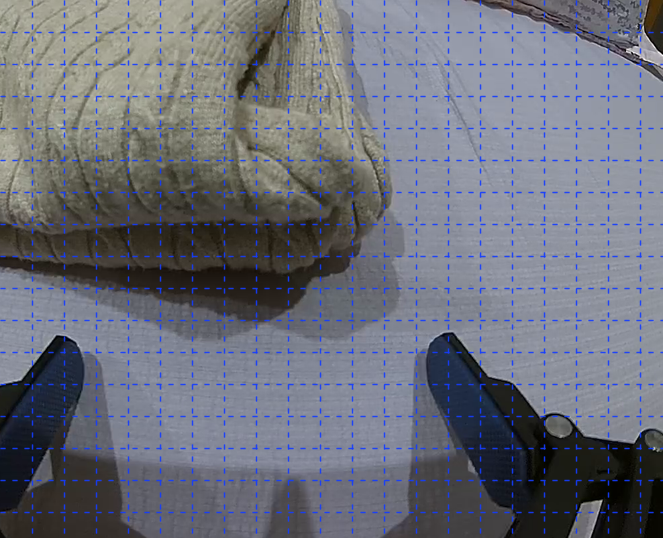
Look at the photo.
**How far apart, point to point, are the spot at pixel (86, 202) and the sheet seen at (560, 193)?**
about 20.1 cm

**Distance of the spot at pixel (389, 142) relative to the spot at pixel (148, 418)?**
about 14.4 cm

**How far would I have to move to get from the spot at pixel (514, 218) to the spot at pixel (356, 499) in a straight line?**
about 12.7 cm

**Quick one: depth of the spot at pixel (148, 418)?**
about 10.4 cm

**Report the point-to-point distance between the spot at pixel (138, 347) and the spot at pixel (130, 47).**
about 8.7 cm

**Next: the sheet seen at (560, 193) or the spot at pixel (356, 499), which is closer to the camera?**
the spot at pixel (356, 499)

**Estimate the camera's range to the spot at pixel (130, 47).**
about 8.9 cm

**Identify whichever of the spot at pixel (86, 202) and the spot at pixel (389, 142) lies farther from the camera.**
the spot at pixel (389, 142)

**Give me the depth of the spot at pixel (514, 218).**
about 16.8 cm

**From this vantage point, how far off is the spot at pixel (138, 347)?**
about 11.3 cm

